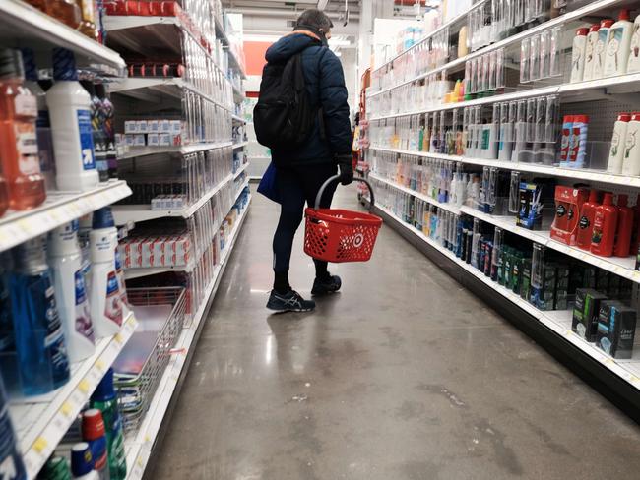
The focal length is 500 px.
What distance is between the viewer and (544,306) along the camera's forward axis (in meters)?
2.97

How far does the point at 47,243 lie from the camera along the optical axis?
3.63 ft

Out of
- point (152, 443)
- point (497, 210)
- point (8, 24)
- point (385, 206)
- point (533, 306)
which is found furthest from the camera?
point (385, 206)

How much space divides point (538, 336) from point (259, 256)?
9.54 ft

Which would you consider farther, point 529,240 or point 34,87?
point 529,240

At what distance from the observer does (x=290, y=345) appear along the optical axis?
9.59ft

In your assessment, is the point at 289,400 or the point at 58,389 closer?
the point at 58,389

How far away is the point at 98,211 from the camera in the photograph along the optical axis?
135 centimetres

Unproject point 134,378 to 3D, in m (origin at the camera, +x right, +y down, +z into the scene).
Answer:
(-0.68, 0.51, 1.82)

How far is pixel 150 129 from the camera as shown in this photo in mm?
2422

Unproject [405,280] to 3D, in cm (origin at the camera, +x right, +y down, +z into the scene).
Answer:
(74, 36, 431)

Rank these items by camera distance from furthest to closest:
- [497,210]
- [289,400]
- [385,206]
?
[385,206]
[497,210]
[289,400]

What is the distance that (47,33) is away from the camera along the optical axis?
97cm

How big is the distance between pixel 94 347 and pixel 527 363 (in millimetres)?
2300

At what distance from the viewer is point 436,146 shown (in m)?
4.94

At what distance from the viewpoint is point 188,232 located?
2.70m

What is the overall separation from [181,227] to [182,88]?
2.72 feet

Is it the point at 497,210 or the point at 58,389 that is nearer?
the point at 58,389

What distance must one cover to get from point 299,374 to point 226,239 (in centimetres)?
252

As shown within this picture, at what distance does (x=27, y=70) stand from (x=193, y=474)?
4.77 feet

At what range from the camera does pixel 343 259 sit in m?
3.05

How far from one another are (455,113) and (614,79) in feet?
7.30

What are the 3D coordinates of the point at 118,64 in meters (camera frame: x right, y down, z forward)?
(-0.57, -0.50, 1.41)
